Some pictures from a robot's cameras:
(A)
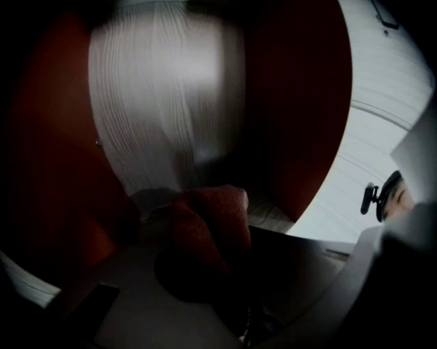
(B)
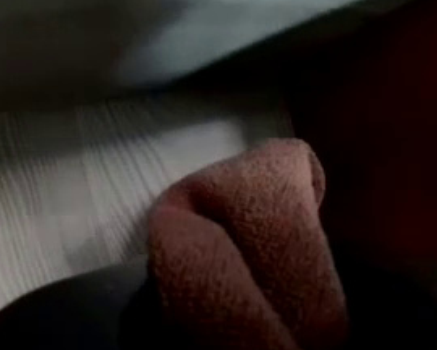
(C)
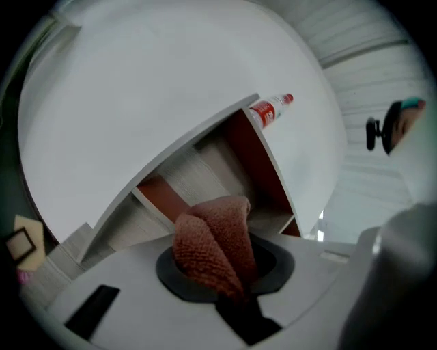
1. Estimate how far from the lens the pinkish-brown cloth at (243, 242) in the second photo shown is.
Roughly 3.9 in.
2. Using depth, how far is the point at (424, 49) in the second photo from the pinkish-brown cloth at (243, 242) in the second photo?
Somewhere around 3.8 in.
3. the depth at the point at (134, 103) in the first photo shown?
Depth: 3.3 in.
